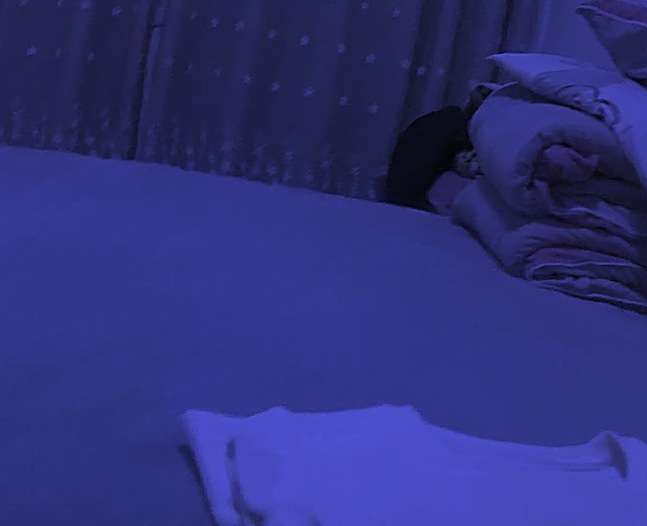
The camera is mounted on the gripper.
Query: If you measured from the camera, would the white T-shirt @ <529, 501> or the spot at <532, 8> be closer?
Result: the white T-shirt @ <529, 501>
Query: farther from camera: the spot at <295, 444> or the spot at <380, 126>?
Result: the spot at <380, 126>
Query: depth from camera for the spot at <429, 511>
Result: about 27.0cm
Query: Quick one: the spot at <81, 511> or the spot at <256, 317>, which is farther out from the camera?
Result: the spot at <256, 317>
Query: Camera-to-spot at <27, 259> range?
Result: about 55.0cm
